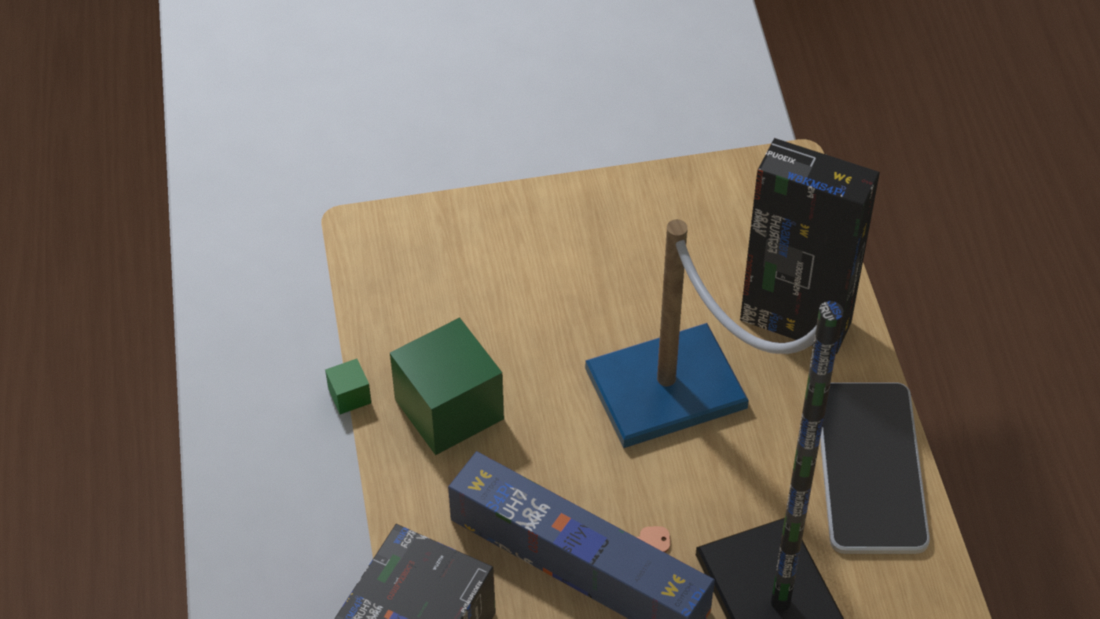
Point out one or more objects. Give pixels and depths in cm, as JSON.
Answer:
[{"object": "phone", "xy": [873, 470], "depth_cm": 150.9}]

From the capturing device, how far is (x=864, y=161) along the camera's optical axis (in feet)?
9.179

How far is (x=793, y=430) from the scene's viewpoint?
60.69 inches

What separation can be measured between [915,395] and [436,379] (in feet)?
3.917

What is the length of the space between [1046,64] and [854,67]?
274 mm

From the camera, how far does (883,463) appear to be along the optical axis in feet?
4.963

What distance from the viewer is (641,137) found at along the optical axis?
1726mm

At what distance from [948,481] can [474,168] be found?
1004 millimetres

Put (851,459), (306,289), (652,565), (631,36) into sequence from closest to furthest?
(652,565) → (851,459) → (306,289) → (631,36)

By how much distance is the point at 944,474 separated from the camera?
2487 millimetres

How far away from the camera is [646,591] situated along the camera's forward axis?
1405 millimetres

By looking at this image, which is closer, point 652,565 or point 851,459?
point 652,565

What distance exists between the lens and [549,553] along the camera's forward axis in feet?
4.726

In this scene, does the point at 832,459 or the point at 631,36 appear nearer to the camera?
the point at 832,459

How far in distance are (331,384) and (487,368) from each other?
0.414ft

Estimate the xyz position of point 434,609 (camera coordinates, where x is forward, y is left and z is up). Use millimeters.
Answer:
(1374, 78, -202)

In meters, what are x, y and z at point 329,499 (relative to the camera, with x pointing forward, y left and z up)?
(1.508, 0.163, -0.140)

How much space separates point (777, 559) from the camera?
4.776ft
